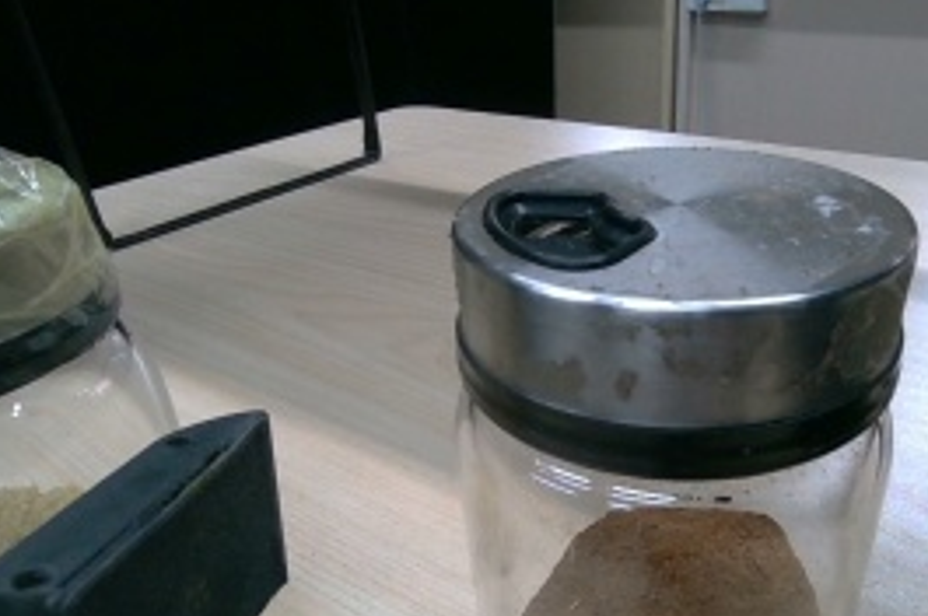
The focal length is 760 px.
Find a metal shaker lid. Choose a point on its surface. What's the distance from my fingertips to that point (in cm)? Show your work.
Where the fingertips would meet: pixel (616, 433), depth ≈ 11.2 cm
Metal shaker lid: pixel (684, 274), depth ≈ 7.7 cm
Forward = object depth - fingertip depth = 7.7 - 11.2 = -3.5 cm
Right of the fingertips ≈ 0.4 cm
Down from the fingertips ≈ -1.8 cm
Distance = sqrt(forward^2 + right^2 + down^2) = sqrt((-3.5)^2 + 0.4^2 + (-1.8)^2) = 4.0 cm
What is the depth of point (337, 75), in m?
1.05
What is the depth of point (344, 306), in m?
0.33
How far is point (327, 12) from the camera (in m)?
1.01
